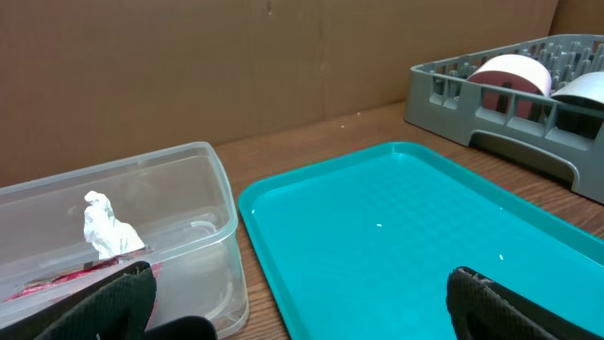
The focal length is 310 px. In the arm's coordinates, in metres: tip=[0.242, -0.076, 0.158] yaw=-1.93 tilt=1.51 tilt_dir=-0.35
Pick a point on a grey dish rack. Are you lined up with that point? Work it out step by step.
Grey dish rack: pixel (552, 141)
Going straight down, the gripper lands: below the image
Offset right in the image ~ 0.312 m
Offset up in the image ~ 0.293 m
Image right, in the arm's axes = (cos(yaw), sin(yaw)) = (cos(-1.93), sin(-1.93)) = (-0.352, -0.936)
Image up, in the arm's axes = (-sin(yaw), cos(yaw)) = (0.936, -0.352)
Move = offset right * image right + offset up * image up = 0.312 * (-0.352, -0.936) + 0.293 * (0.936, -0.352) = (0.164, -0.395) m
New position = tip + move = (0.242, -0.076) + (0.164, -0.395) = (0.406, -0.471) m
Length of the move = sqrt(0.164**2 + (-0.395)**2) = 0.428 m
Lined up (within 0.02 m)? 0.428 >= 0.02, so no
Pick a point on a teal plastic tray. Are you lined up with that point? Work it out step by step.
Teal plastic tray: pixel (368, 222)
Going straight down, the gripper lands: below the image
Offset right in the image ~ 0.064 m
Offset up in the image ~ 0.222 m
Image right, in the arm's axes = (cos(yaw), sin(yaw)) = (cos(-1.93), sin(-1.93)) = (-0.352, -0.936)
Image up, in the arm's axes = (-sin(yaw), cos(yaw)) = (0.936, -0.352)
Move = offset right * image right + offset up * image up = 0.064 * (-0.352, -0.936) + 0.222 * (0.936, -0.352) = (0.185, -0.138) m
New position = tip + move = (0.242, -0.076) + (0.185, -0.138) = (0.427, -0.214) m
Length of the move = sqrt(0.185**2 + (-0.138)**2) = 0.231 m
Lined up (within 0.02 m)? 0.231 >= 0.02, so no
